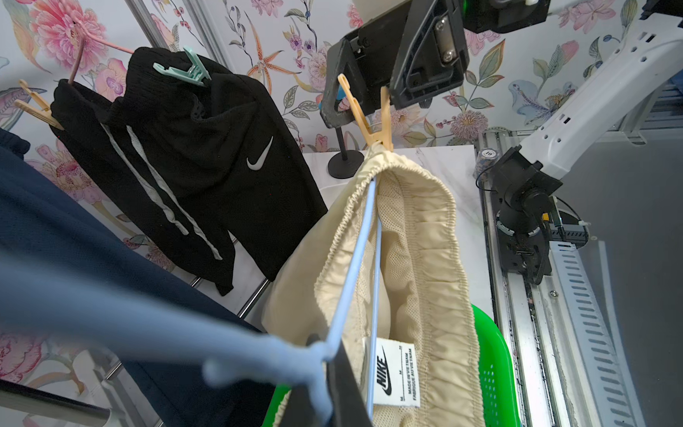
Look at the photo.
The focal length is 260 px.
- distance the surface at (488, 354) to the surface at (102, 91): 820 mm
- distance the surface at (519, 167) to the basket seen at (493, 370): 287 mm
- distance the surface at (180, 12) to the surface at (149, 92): 577 mm
